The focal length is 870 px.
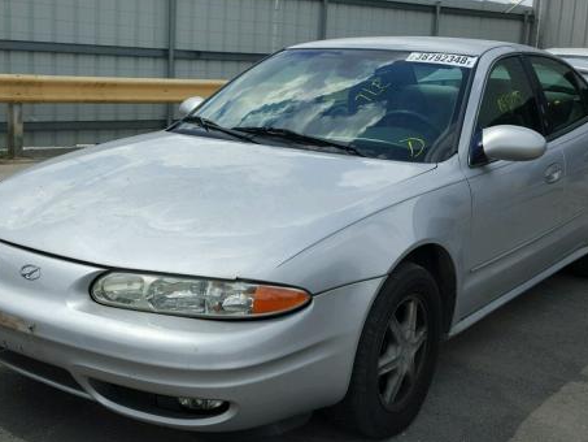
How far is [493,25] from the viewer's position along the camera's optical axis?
707 inches

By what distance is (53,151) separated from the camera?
1052cm

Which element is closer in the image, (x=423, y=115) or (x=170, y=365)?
(x=170, y=365)

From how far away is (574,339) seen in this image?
15.4ft

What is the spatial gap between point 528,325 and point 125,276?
9.23ft

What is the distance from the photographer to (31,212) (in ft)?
10.6

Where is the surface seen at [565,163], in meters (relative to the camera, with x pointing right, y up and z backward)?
(1.48, 0.31, -4.78)

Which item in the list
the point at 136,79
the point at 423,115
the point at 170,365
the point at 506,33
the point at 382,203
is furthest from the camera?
the point at 506,33

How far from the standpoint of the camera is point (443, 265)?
363 centimetres

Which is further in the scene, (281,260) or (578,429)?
(578,429)

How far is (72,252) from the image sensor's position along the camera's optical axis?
292 cm

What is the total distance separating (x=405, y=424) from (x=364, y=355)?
1.76ft

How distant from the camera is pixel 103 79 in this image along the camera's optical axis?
1022 centimetres

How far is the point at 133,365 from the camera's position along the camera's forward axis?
274cm

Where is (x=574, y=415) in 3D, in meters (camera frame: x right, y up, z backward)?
(1.19, -0.82, -3.72)

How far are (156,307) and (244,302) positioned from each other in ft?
0.93

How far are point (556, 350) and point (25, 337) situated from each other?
9.07ft

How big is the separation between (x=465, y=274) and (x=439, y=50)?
4.15ft

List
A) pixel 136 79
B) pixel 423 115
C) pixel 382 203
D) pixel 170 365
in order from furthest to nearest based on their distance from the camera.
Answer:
pixel 136 79 > pixel 423 115 > pixel 382 203 > pixel 170 365

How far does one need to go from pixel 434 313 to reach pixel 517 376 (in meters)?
0.87

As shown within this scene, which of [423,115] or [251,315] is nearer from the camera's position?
[251,315]

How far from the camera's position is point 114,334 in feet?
9.03

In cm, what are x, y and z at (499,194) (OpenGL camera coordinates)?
(94, 12, -402)
